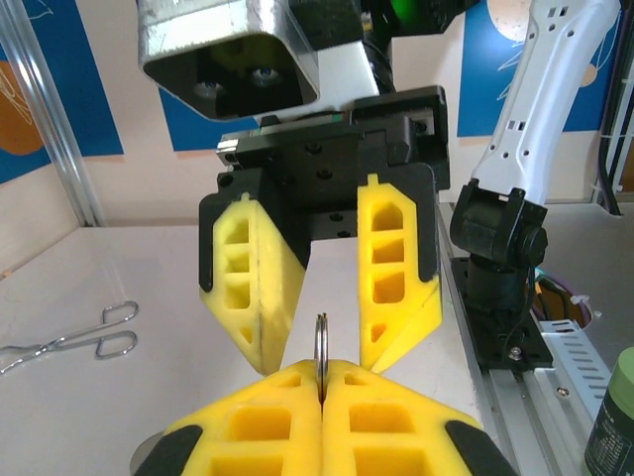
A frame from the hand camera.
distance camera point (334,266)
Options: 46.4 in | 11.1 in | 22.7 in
22.7 in
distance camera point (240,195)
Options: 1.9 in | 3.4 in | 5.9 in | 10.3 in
5.9 in
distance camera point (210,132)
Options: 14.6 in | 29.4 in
29.4 in
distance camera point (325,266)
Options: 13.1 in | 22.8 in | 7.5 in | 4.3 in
22.8 in
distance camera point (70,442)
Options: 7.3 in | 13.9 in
13.9 in
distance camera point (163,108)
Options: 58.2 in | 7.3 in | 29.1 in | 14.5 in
29.1 in
